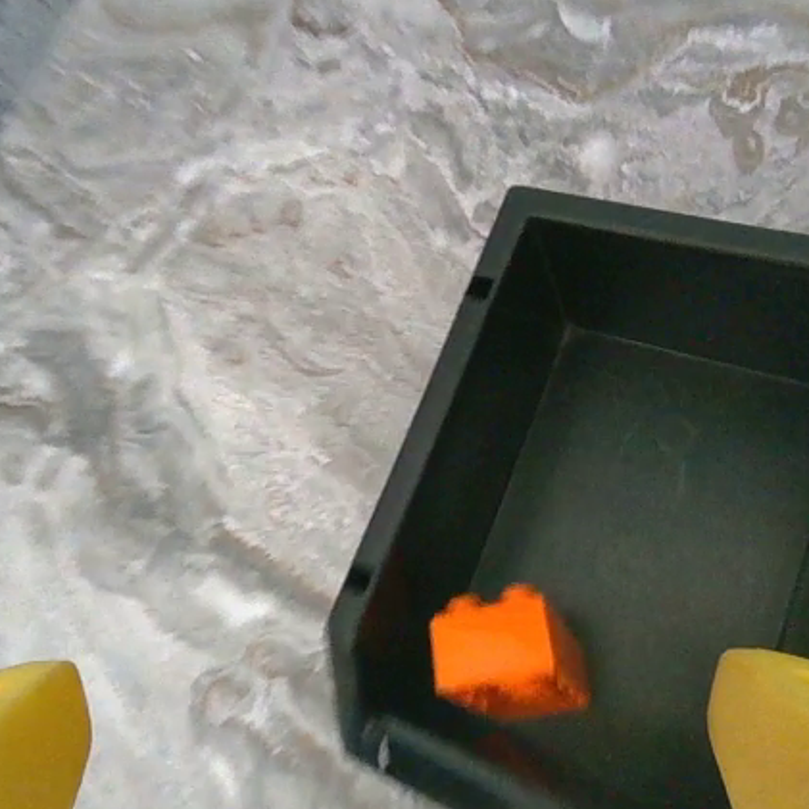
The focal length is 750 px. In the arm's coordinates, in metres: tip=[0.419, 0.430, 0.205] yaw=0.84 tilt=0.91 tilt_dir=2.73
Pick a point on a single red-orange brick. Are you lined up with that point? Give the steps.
Single red-orange brick: pixel (508, 652)
Where the gripper would land, going straight down: (595, 711)
Error right in the picture ≈ -0.011 m
Error up in the picture ≈ 0.014 m
Picture right, in the arm's axes = (cos(yaw), sin(yaw)) = (cos(0.84), sin(0.84)) = (0.667, 0.745)
Picture up, in the arm's axes = (-sin(yaw), cos(yaw)) = (-0.745, 0.667)
Move = error right * picture right + error up * picture up = -0.011 * (0.667, 0.745) + 0.014 * (-0.745, 0.667) = (-0.018, 0.001) m
Target = tip + move = (0.419, 0.430) + (-0.018, 0.001) = (0.401, 0.431) m
Distance to move = sqrt((-0.018)^2 + 0.001^2) = 0.018 m
Lined up (within 0.02 m)? 0.018 < 0.02, so yes
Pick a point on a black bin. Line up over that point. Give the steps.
Black bin: pixel (427, 475)
Where the gripper would land, going straight down: (595, 711)
Error right in the picture ≈ -0.028 m
Error up in the picture ≈ 0.062 m
Picture right, in the arm's axes = (cos(yaw), sin(yaw)) = (cos(0.84), sin(0.84)) = (0.667, 0.745)
Picture up, in the arm's axes = (-sin(yaw), cos(yaw)) = (-0.745, 0.667)
Move = error right * picture right + error up * picture up = -0.028 * (0.667, 0.745) + 0.062 * (-0.745, 0.667) = (-0.065, 0.020) m
Target = tip + move = (0.419, 0.430) + (-0.065, 0.020) = (0.354, 0.450) m
Distance to move = sqrt((-0.065)^2 + 0.020^2) = 0.068 m
Lined up to begin with (within 0.02 m)? 0.068 >= 0.02, so no
